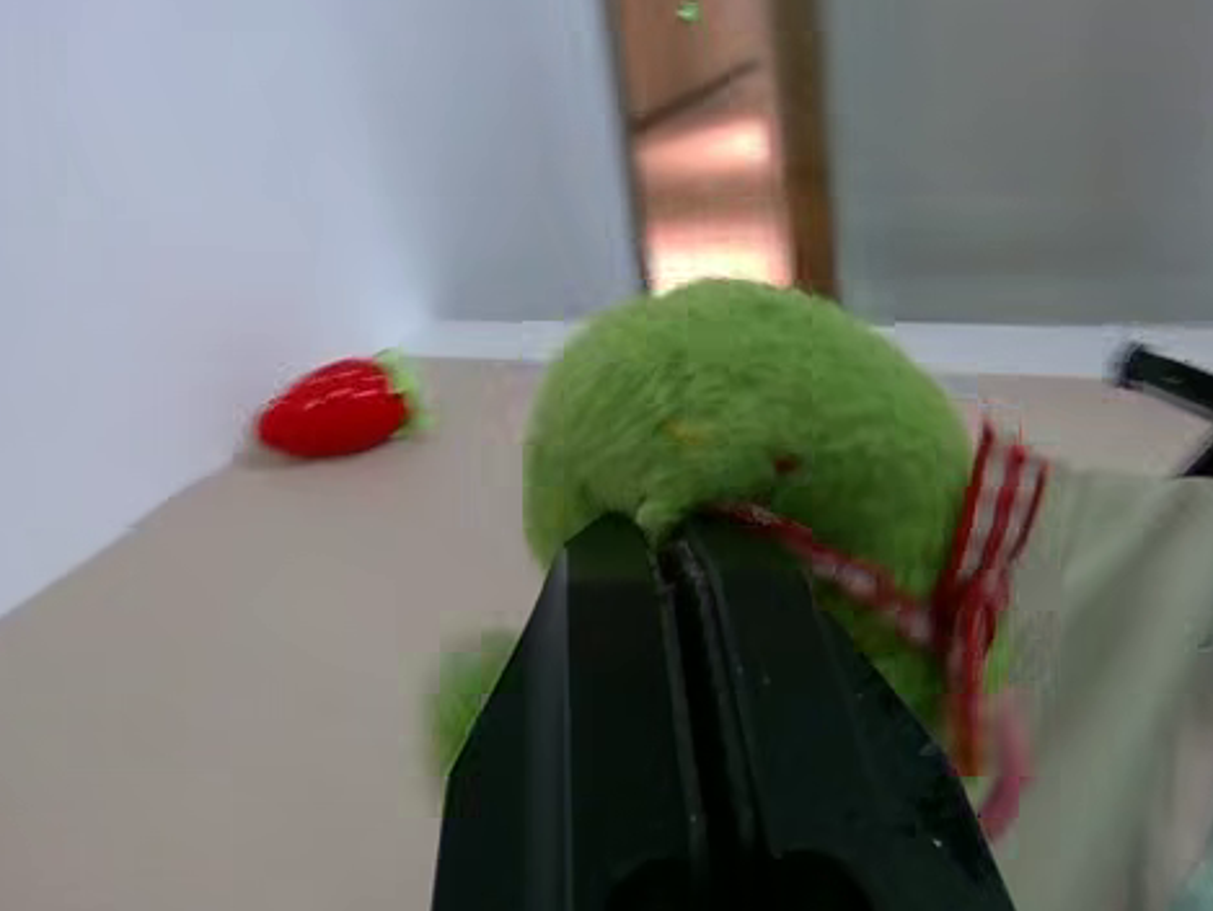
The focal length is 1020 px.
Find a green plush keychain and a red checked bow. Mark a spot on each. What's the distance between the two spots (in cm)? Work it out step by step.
Green plush keychain: pixel (733, 397), depth ≈ 9.6 cm
Red checked bow: pixel (958, 622), depth ≈ 10.4 cm
Gap in the image plane ≈ 3.3 cm
Depth gap = 10.4 - 9.6 = 0.8 cm
Straight-line distance = √(gap in the image plane² + depth gap²) = √(3.3² + 0.8²) = 3.4 cm
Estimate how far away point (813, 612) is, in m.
0.074
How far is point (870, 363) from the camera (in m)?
0.103
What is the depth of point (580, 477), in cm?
10.2
